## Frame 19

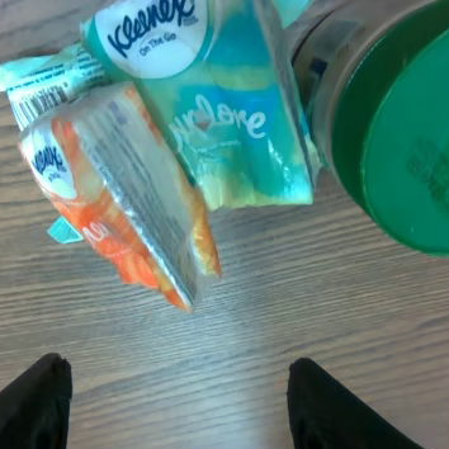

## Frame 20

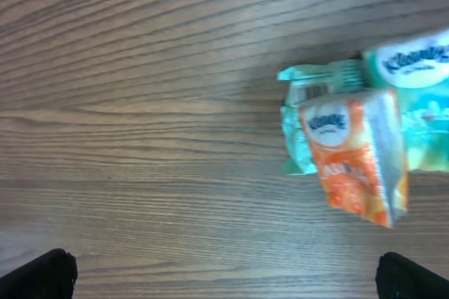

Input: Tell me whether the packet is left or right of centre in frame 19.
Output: Left
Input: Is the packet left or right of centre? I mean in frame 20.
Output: Right
